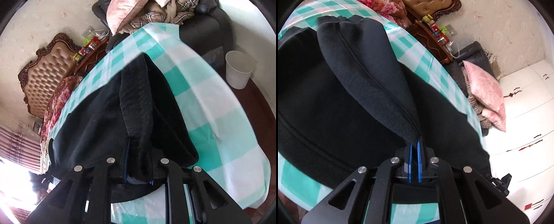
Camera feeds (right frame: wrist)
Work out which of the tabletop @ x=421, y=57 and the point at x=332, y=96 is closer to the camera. The point at x=332, y=96
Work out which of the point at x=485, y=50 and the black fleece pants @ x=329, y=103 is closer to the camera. The black fleece pants @ x=329, y=103
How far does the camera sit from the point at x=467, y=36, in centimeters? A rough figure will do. 105cm
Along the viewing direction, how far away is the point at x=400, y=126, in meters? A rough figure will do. 0.10m
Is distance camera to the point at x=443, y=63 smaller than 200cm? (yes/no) Yes
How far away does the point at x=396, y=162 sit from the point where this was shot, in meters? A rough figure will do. 0.07m
